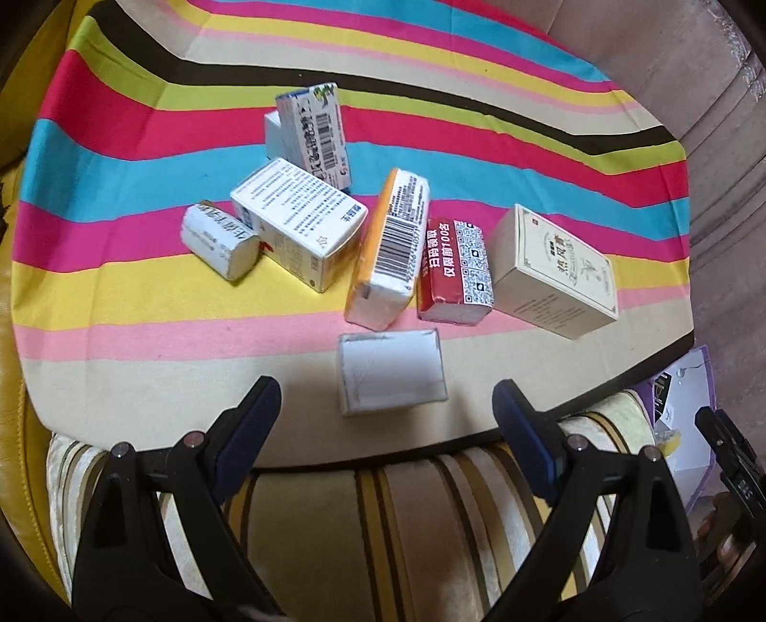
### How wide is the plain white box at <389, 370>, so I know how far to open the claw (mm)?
42

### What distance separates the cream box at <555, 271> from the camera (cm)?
14.6

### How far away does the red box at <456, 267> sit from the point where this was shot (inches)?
6.0

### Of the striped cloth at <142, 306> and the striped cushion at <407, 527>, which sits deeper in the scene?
striped cloth

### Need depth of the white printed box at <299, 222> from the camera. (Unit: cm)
12.8

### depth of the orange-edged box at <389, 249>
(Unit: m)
0.121

